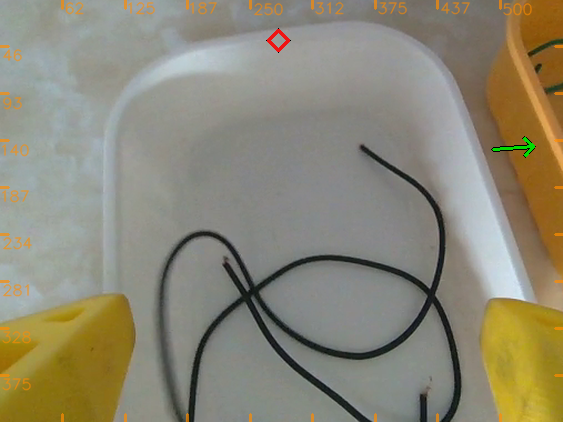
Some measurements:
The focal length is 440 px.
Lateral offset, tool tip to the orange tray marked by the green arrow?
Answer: Approximately 114 mm right.
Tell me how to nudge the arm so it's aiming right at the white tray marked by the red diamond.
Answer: 15 mm left and 30 mm up.
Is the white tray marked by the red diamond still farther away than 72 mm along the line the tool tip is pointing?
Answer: yes
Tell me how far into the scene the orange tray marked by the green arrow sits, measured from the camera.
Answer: Estimated at 219 mm.
